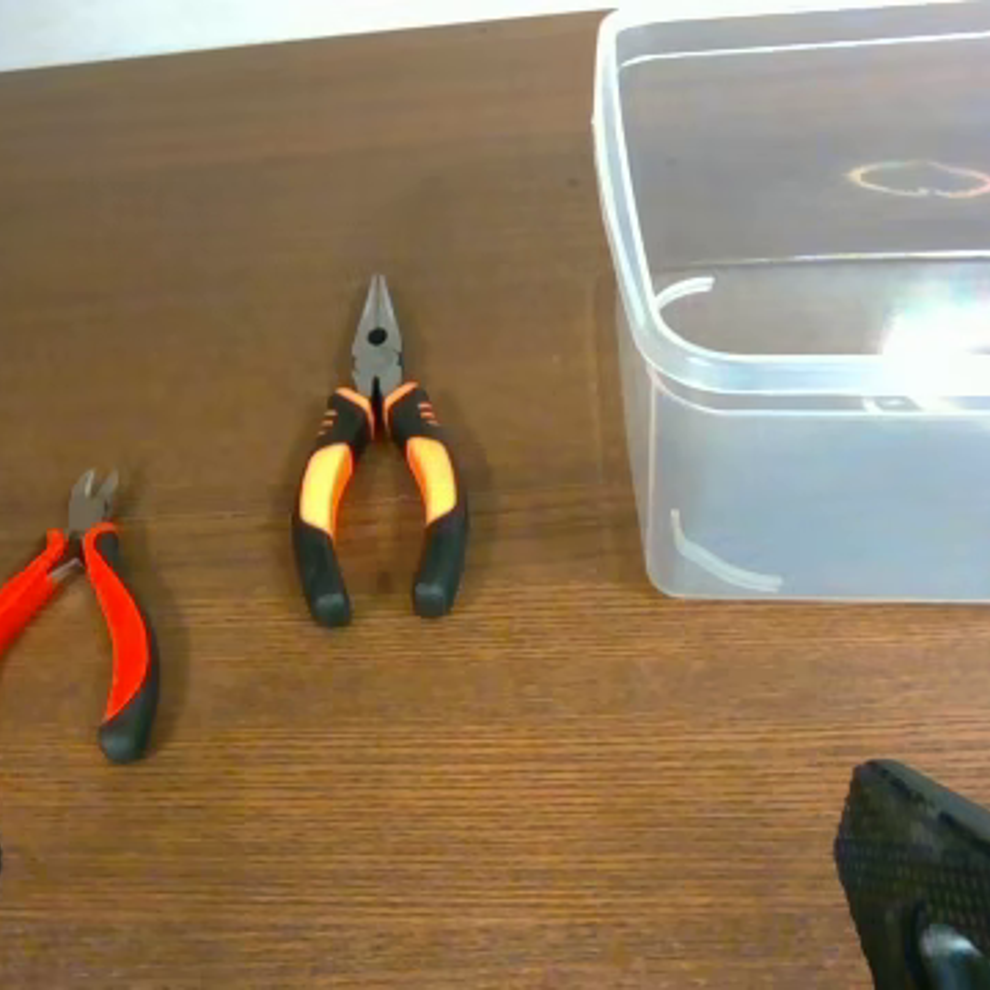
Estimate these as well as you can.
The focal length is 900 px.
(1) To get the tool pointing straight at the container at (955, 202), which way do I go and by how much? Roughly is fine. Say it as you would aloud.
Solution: nineteen centimetres to the right, then three centimetres up
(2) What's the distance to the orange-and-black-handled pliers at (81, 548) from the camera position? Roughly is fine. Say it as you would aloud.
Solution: twenty-nine centimetres
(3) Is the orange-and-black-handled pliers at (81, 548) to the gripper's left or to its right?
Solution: left
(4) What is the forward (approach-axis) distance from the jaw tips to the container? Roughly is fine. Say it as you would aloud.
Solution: twenty-six centimetres
